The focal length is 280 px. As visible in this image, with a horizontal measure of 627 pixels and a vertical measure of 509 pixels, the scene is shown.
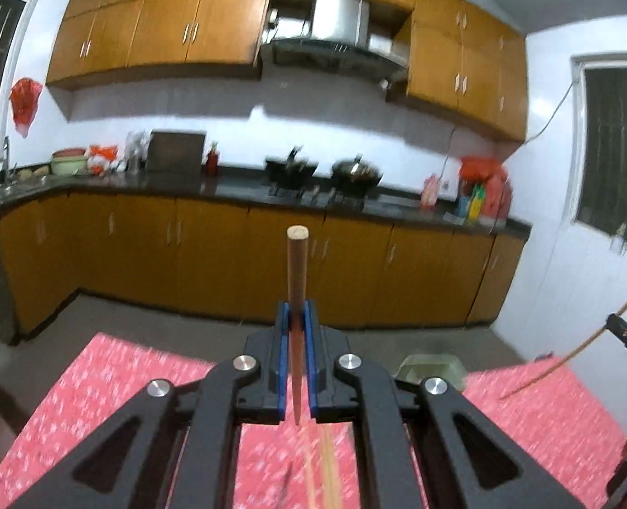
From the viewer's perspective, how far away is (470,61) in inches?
51.58

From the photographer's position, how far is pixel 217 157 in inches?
65.42

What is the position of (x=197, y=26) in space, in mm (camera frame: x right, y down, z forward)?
(-633, -1282, 1072)

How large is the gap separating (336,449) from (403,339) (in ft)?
4.746

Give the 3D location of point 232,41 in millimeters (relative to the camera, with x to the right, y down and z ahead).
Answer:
(-428, -1163, 1147)

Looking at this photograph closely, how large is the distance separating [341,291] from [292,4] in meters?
1.919

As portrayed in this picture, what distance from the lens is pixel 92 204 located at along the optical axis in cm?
116.7

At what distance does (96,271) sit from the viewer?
51.82 inches

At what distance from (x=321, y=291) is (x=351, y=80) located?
55.71 inches

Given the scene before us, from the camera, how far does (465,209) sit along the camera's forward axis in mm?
1856

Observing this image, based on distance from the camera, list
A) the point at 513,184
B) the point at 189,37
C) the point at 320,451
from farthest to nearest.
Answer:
the point at 513,184
the point at 189,37
the point at 320,451

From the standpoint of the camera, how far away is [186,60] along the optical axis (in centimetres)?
115.2

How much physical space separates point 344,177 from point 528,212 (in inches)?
56.40

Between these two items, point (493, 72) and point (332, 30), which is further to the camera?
point (493, 72)

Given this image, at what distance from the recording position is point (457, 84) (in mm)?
1371

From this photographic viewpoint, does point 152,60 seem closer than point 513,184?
Yes

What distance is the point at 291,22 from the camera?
1415 mm
